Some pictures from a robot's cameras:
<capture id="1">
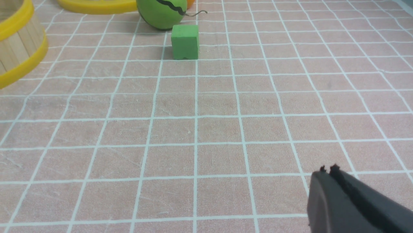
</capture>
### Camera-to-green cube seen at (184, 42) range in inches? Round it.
15 inches

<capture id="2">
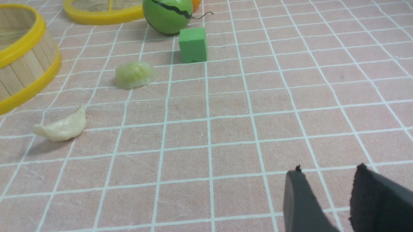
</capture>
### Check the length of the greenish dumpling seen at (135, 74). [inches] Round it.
2 inches

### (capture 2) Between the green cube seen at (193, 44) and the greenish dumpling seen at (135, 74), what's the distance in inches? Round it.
3 inches

